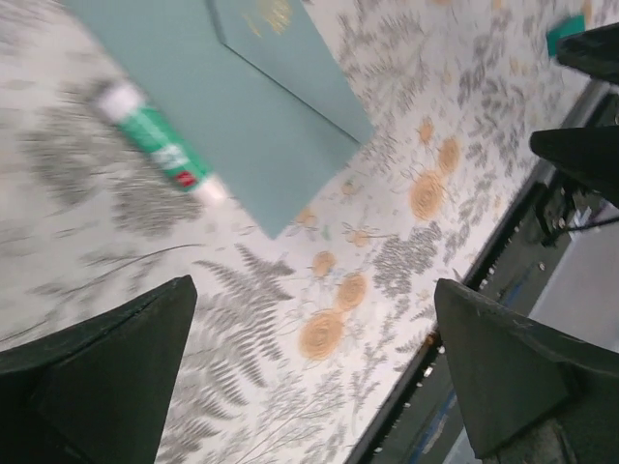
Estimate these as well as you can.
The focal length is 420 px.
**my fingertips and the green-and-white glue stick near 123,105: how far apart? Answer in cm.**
Roughly 13.1 cm

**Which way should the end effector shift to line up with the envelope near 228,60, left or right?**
Left

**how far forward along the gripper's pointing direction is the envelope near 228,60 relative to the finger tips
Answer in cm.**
Roughly 14.3 cm

